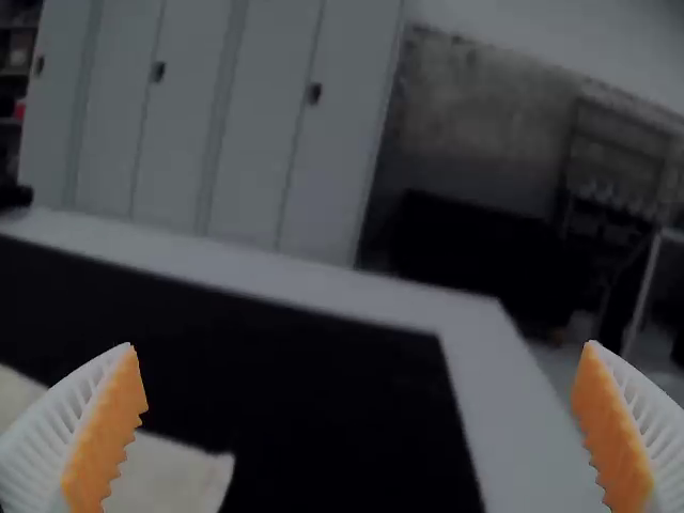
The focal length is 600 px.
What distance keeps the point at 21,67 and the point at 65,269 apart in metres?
3.505

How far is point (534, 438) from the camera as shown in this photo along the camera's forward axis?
26.49 inches

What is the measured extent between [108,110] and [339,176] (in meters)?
1.542

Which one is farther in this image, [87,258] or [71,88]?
[71,88]

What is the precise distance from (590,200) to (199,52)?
2.684 metres

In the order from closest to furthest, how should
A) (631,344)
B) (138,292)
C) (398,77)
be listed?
(138,292) → (631,344) → (398,77)

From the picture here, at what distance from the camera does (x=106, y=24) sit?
10.364ft

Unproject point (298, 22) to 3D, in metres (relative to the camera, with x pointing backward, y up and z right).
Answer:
(-3.152, 1.416, -0.296)

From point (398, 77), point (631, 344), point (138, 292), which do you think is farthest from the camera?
point (398, 77)

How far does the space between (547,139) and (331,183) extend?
1.550 m

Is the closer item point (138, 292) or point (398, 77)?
point (138, 292)

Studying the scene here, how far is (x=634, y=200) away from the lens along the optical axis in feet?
12.259

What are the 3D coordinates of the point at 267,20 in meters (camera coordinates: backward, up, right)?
(-3.151, 1.439, -0.479)

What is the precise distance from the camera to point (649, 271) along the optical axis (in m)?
2.833

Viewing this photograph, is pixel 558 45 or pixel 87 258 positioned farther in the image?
pixel 558 45

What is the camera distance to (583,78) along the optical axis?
142.60 inches

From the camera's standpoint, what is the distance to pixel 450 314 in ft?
3.474

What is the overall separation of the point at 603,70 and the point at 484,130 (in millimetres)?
1026

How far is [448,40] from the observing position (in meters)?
3.598

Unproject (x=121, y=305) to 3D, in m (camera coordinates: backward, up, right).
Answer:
(-0.764, -0.052, -0.316)

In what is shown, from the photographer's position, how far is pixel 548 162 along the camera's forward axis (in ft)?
12.552

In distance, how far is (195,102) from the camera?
331.6cm

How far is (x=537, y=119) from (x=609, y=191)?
0.709m
